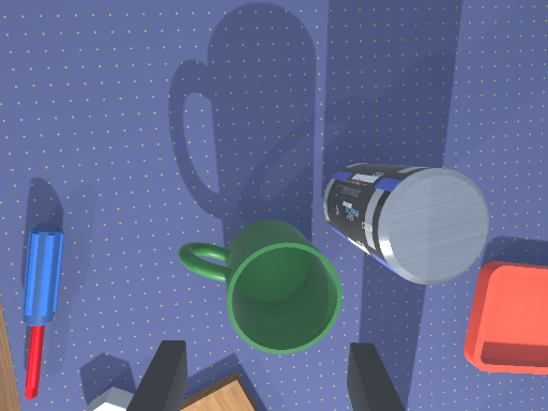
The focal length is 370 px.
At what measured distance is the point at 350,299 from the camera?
333mm

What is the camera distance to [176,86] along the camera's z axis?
288 millimetres

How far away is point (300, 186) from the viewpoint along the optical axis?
1.025 ft

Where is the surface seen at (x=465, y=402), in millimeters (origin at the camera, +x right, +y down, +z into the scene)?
(188, 195, 365)

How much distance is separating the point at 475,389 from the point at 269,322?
23.9 cm

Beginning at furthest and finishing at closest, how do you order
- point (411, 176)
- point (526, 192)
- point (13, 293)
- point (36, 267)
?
1. point (526, 192)
2. point (13, 293)
3. point (36, 267)
4. point (411, 176)

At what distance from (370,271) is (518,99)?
7.94 inches

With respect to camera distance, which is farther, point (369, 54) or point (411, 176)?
point (369, 54)

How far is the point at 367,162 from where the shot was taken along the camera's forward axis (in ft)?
1.043

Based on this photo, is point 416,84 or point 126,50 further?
point 416,84

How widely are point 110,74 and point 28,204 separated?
11.9 centimetres

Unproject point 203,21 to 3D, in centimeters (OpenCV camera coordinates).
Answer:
(-5.4, -14.1, 28.5)

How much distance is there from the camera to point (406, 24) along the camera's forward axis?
0.306 m

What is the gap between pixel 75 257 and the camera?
29.5 cm

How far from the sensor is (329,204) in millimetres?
294

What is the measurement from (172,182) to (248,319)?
123mm

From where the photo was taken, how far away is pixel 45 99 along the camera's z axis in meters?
0.277
